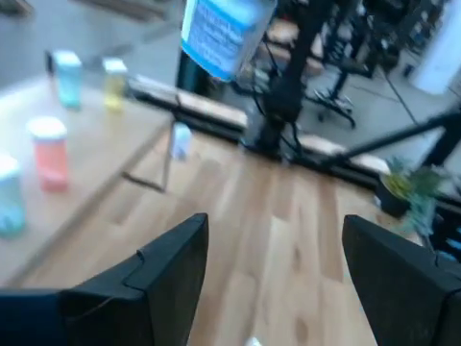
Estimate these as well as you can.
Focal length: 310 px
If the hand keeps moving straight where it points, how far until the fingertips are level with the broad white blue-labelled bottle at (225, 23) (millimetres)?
135 mm
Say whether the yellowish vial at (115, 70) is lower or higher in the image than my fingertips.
higher
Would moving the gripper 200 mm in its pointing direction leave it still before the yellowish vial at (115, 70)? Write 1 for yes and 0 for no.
1
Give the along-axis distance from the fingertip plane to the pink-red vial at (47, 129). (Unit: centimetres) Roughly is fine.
16 cm
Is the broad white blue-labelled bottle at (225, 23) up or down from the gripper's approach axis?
up
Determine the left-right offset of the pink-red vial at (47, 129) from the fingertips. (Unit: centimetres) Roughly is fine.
left: 19 cm
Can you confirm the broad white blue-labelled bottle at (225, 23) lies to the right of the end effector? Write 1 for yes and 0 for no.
0
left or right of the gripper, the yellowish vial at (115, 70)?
left
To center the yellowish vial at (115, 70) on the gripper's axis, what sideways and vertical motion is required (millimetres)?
left: 191 mm; up: 46 mm
